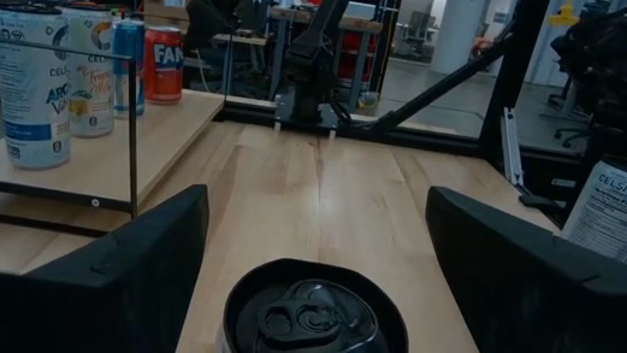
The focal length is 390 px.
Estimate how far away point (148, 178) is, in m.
0.410
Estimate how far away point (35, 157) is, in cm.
38.2
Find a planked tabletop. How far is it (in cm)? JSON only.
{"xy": [325, 184], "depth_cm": 55.7}
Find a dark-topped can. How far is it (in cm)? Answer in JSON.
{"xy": [314, 311], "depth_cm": 11.8}
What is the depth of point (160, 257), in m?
0.072
